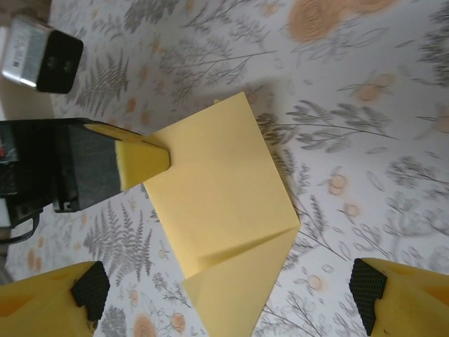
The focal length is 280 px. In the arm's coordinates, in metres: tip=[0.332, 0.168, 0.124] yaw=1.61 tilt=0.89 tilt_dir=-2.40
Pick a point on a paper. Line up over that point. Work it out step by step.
Paper: at (225, 210)
Spot straight below the gripper: (333, 246)
Error right in the image ≈ -0.066 m
Error up in the image ≈ 0.025 m
Image right, in the arm's axes = (cos(yaw), sin(yaw)) = (cos(1.61), sin(1.61)) = (-0.039, 0.999)
Image up, in the arm's axes = (-sin(yaw), cos(yaw)) = (-0.999, -0.039)
Move = error right * image right + error up * image up = -0.066 * (-0.039, 0.999) + 0.025 * (-0.999, -0.039) = (-0.022, -0.067) m
Goal = tip + move = (0.332, 0.168) + (-0.022, -0.067) = (0.310, 0.101) m
Distance to move = sqrt((-0.022)^2 + (-0.067)^2) = 0.071 m
Lined up already (within 0.02 m)? 0.071 >= 0.02, so no
